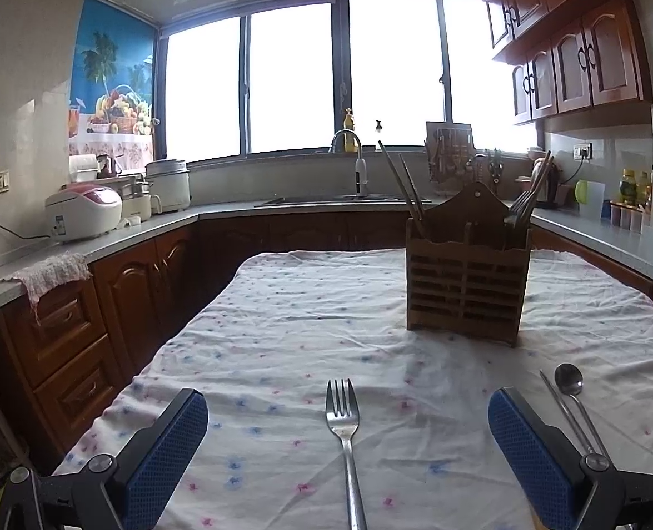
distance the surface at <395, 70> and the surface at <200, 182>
approximately 147.3 cm
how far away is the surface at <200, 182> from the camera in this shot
approximately 216.6 cm
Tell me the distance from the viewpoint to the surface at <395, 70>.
approximately 191.5 cm
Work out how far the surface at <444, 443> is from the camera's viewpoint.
approximately 22.4 cm
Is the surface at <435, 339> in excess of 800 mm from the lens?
no
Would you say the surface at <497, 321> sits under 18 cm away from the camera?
no
